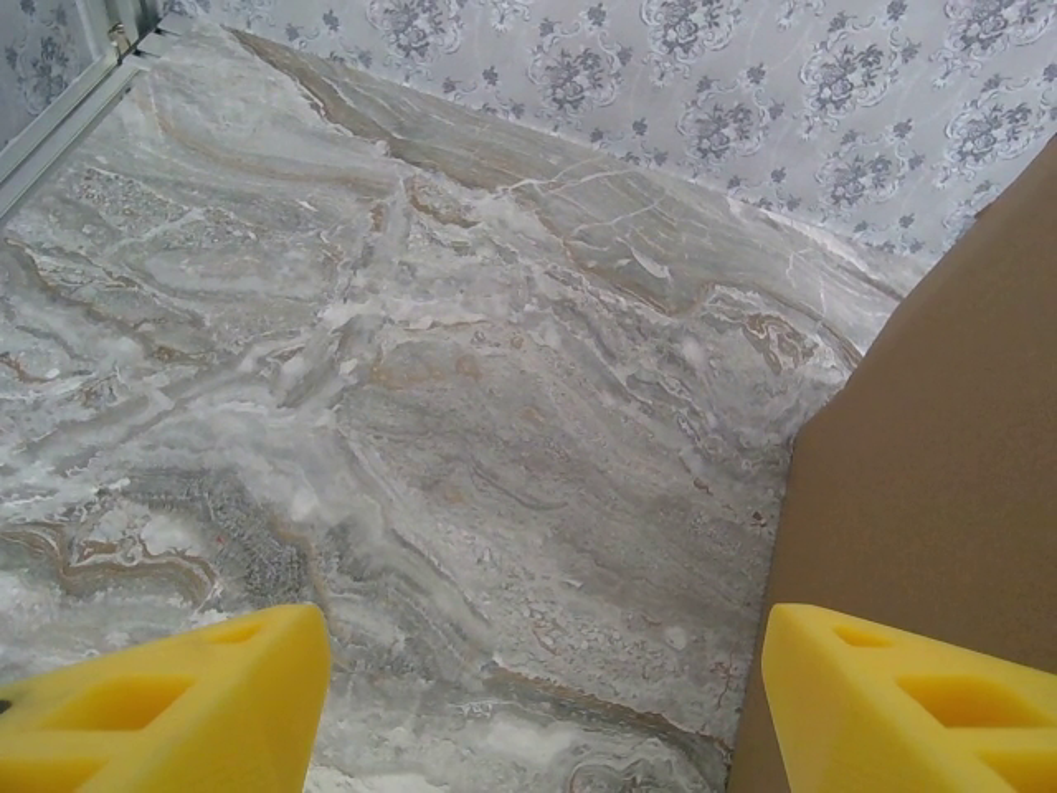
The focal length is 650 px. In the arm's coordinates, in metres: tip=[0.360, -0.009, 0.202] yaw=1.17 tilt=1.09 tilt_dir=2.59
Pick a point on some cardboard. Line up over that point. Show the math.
Cardboard: at (919, 524)
Spot straight below the gripper: (406, 772)
Gap right in the picture ≈ 0.151 m
Gap up in the picture ≈ 0.068 m
Picture right, in the arm's axes = (cos(yaw), sin(yaw)) = (cos(1.17), sin(1.17)) = (0.390, 0.921)
Picture up, in the arm's axes = (-sin(yaw), cos(yaw)) = (-0.921, 0.390)
Move = gap right × picture right + gap up × picture up = 0.151 × (0.390, 0.921) + 0.068 × (-0.921, 0.390) = (-0.004, 0.166) m
New position = tip + move = (0.360, -0.009) + (-0.004, 0.166) = (0.356, 0.157) m
Length of the move = √((-0.004)² + 0.166²) = 0.166 m
Lined up before moving (within 0.02 m)? 0.166 ≥ 0.02, so no
